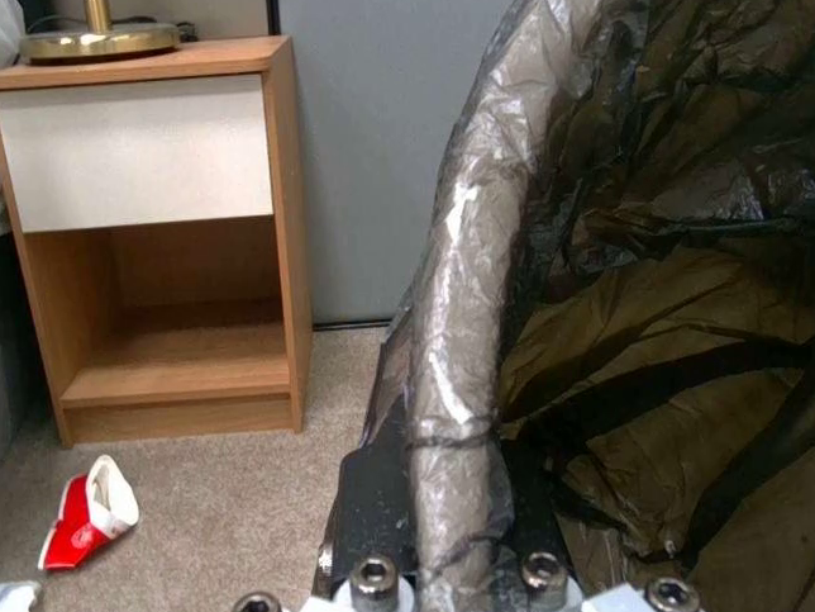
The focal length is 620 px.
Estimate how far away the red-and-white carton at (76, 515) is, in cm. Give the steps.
True span ≈ 9.7 cm
Edge pixels: (62, 494), (101, 549)
Apparent span = √((101 − 62)² + (549 − 494)²) = 67 px
Depth = focal length × true span / apparent span = 620 × 9.7 / 67 = 89.8 cm
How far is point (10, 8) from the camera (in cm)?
88.2
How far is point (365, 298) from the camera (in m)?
1.268
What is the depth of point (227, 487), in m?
0.914
